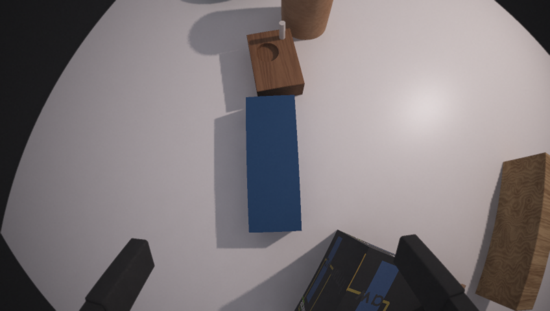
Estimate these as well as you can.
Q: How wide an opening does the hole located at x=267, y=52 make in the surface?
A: approx. 2.3 cm
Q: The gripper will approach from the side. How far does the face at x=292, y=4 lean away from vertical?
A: approx. 0 degrees
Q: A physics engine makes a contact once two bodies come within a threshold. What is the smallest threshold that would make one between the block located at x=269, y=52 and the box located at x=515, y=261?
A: approx. 28.4 cm
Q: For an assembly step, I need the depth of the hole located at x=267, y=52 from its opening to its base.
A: approx. 0.5 cm
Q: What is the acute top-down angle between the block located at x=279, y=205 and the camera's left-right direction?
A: approx. 88 degrees
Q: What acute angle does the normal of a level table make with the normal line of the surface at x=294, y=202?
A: approx. 0 degrees
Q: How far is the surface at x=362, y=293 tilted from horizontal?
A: approx. 0 degrees
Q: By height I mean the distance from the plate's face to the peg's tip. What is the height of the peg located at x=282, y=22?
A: approx. 2.4 cm
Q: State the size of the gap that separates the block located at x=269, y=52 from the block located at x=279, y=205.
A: approx. 0.5 cm
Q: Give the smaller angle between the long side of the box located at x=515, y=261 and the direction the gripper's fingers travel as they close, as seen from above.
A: approx. 72 degrees
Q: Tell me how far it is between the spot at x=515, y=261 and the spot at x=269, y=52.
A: approx. 35.7 cm
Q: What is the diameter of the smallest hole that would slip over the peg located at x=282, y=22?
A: approx. 0.6 cm
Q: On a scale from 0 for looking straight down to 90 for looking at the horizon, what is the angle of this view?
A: approx. 9 degrees
